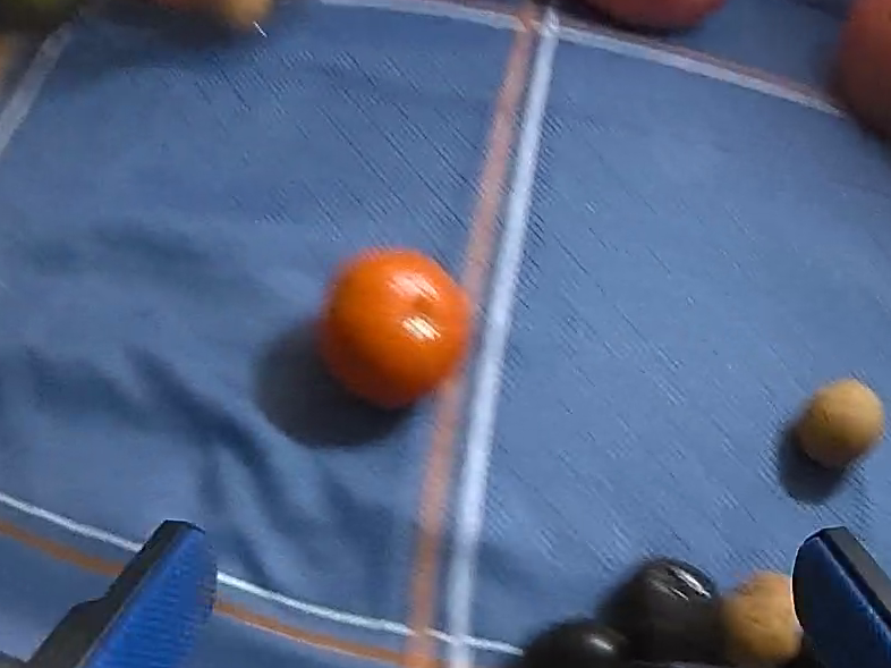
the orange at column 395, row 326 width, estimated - 3.7 centimetres
